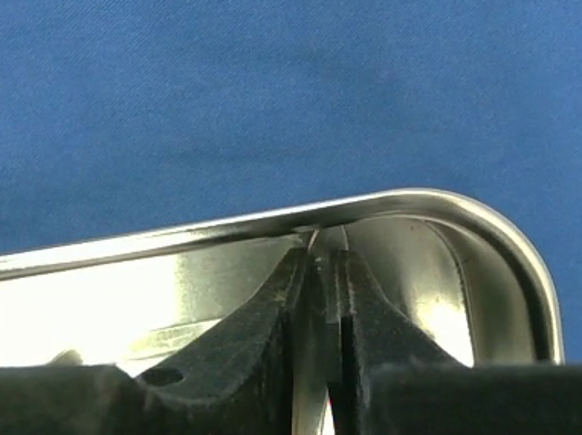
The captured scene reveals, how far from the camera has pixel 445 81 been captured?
0.504ft

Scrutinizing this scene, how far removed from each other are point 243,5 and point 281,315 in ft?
0.280

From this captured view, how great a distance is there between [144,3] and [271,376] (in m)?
0.104

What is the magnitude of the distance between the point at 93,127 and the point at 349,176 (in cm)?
6.7

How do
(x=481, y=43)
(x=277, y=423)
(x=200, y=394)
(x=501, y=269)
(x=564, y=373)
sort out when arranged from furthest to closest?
(x=481, y=43) > (x=501, y=269) > (x=277, y=423) > (x=200, y=394) > (x=564, y=373)

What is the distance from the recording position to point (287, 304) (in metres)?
0.116

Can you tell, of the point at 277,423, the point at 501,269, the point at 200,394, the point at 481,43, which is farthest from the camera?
the point at 481,43

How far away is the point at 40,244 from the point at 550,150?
13.7 centimetres

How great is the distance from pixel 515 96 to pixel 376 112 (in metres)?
0.037

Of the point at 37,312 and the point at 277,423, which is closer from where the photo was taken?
the point at 277,423

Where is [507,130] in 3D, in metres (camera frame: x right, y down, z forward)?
(0.058, -0.023, 0.154)

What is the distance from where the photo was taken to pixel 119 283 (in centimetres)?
16.3

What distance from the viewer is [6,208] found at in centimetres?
16.2

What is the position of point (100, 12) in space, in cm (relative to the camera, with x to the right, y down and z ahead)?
(-4.9, -5.2, 15.6)

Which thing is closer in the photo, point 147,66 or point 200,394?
point 200,394

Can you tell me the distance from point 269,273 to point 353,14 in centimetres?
7.3

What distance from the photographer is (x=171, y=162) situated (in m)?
0.159

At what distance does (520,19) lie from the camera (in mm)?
151

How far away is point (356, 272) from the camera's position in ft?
0.410

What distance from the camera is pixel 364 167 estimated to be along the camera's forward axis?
15.7 centimetres

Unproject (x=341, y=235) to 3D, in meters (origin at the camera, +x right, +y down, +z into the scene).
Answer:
(0.013, 0.005, 0.156)

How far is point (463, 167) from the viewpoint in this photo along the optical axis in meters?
0.156

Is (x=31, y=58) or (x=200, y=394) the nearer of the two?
(x=200, y=394)
